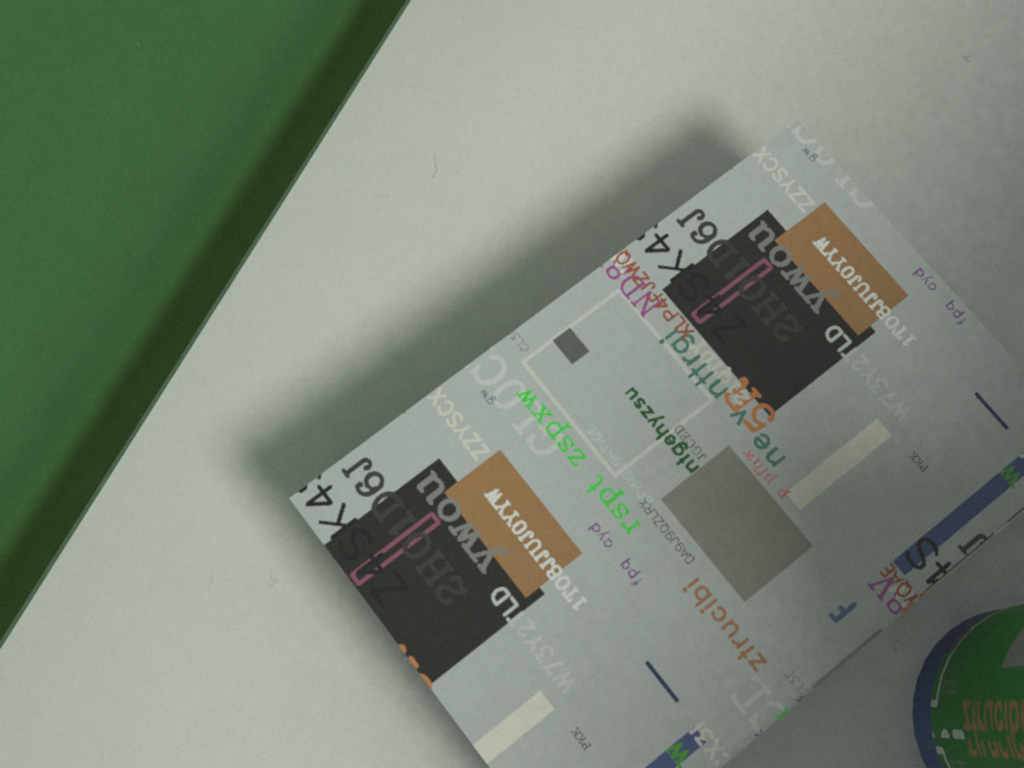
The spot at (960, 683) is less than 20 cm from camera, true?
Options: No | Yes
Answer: No
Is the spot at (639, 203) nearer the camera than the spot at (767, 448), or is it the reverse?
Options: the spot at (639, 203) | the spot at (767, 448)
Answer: the spot at (767, 448)
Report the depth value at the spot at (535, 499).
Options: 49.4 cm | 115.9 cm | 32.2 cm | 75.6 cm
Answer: 32.2 cm
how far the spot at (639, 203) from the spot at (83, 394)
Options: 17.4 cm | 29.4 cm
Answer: 17.4 cm
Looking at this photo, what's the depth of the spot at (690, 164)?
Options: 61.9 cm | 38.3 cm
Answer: 38.3 cm
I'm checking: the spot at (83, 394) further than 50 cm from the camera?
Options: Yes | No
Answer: No
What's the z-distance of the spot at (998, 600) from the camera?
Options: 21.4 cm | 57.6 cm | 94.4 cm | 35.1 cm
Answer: 35.1 cm
